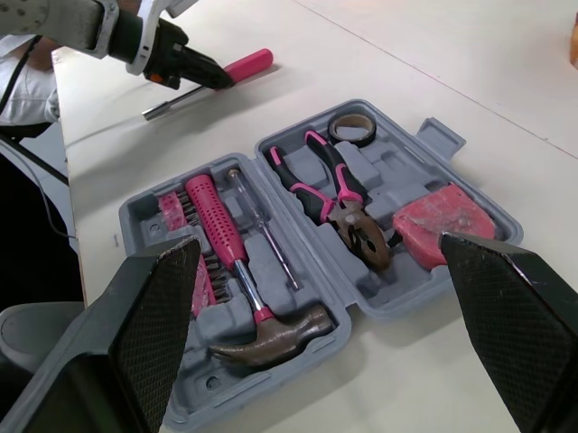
1. Estimate the distance between the camera and the spot at (432,80). (Unit: cm) Just the number.
38.2
2. Is the spot at (523,324) nearer the camera than the thin screwdriver near (272,244), or is it the reverse?
spot at (523,324)
3. Does the spot at (317,322) fall at a range of less than 30 cm from the camera? Return a boolean.
true
4. Distance of the spot at (75,204) from the lens, in cm? Just the number.
35.0
5. What is the true 3D distance from the spot at (317,322) to the thin screwdriver near (272,244), in cm? Just the number.
6.8
6. What depth does the camera see the spot at (129,299) at, in cm? Just the number.
6.3
7. Taking depth into account, what's the distance between the spot at (75,204) and the spot at (432,80), in cm? Just the number.
39.6
8. Can you tell if the spot at (406,364) is more than 50 cm away from the camera? Return a boolean.
false
